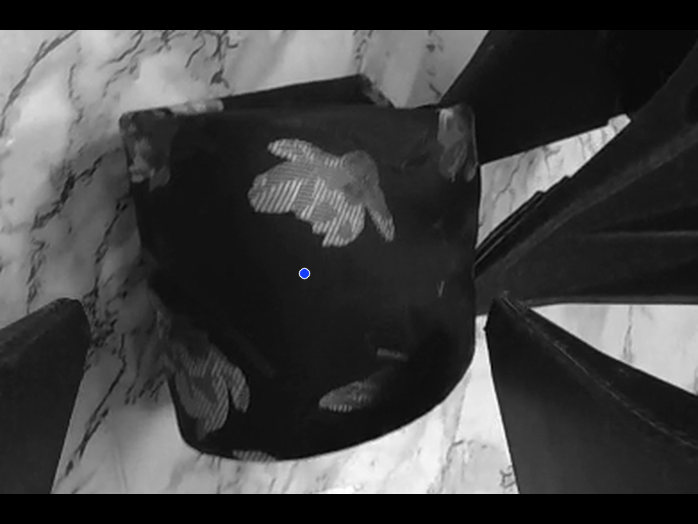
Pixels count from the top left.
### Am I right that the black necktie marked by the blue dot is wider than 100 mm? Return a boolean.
False

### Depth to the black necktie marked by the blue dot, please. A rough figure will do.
133 mm

